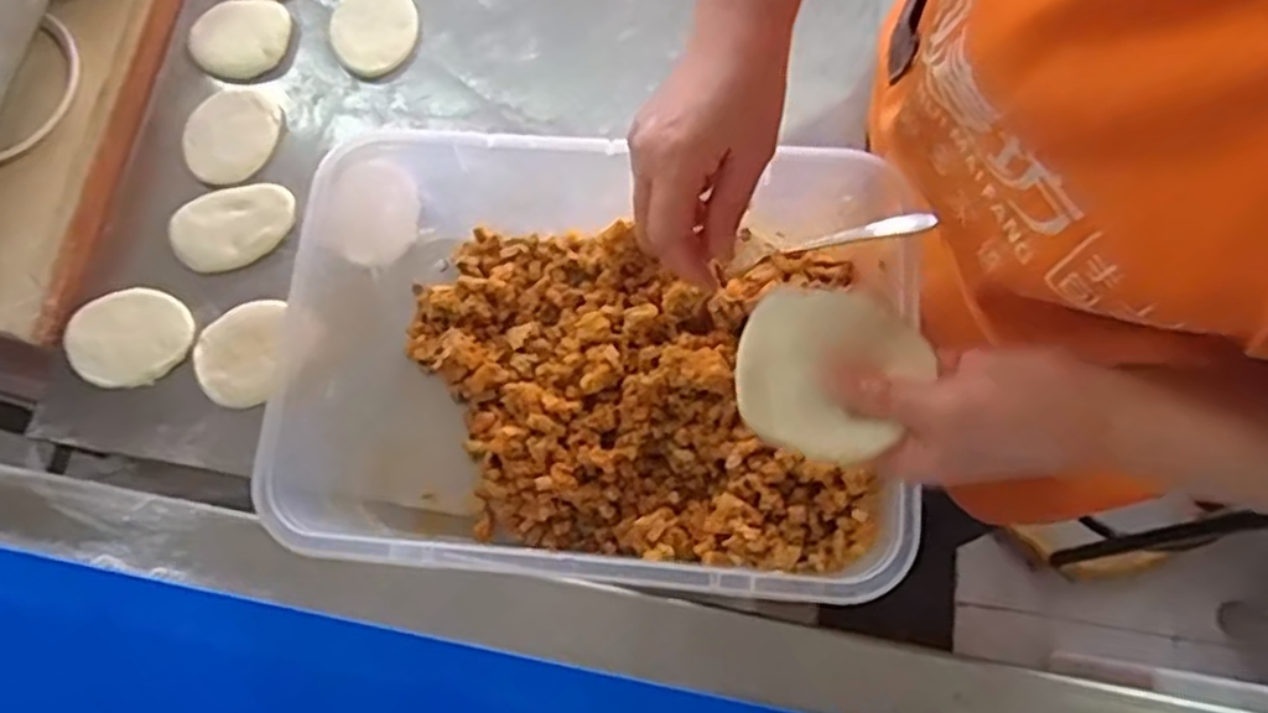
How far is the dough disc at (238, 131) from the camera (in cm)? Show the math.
Edges: (181, 135), (281, 135)
Actual size ≈ 8.3 cm
Size in pixels = 281 − 181 = 100 px
Focal length ≈ 840 px
Depth = focal length × actual size ÷ size in pixels = 840 × 8.3 ÷ 100 = 69.7 cm
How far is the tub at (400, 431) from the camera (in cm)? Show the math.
Edges: (252, 490), (920, 494)
Actual size ≈ 46.4 cm
Size in pixels = √((920 − 252)² + (494 − 490)²) = 668 px
Depth = focal length × actual size ÷ size in pixels = 840 × 46.4 ÷ 668 = 58.3 cm
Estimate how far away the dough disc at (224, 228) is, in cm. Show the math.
Edges: (168, 239), (296, 213)
Actual size ≈ 10.5 cm
Size in pixels = √((296 − 168)² + (239 − 213)²) = 131 px
Depth = focal length × actual size ÷ size in pixels = 840 × 10.5 ÷ 131 = 67.3 cm
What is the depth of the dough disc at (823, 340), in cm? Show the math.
Edges: (734, 375), (936, 375)
Actual size ≈ 10.2 cm
Size in pixels = 936 − 734 = 202 px
Depth = focal length × actual size ÷ size in pixels = 840 × 10.2 ÷ 202 = 42.4 cm
